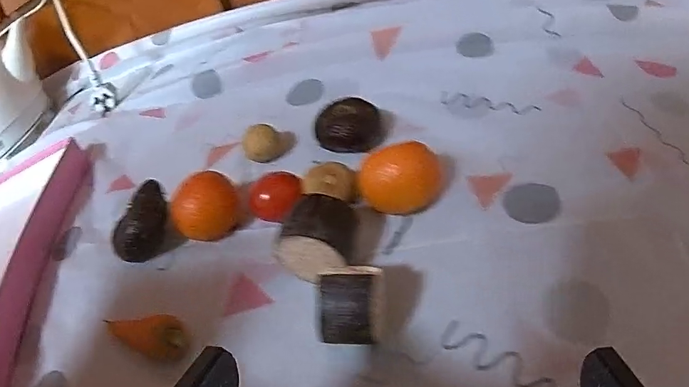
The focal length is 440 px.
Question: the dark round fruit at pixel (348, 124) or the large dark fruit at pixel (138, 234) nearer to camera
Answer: The large dark fruit.

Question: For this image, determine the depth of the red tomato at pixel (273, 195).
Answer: Roughly 222mm.

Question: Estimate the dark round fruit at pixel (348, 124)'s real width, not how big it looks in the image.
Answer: Roughly 42mm.

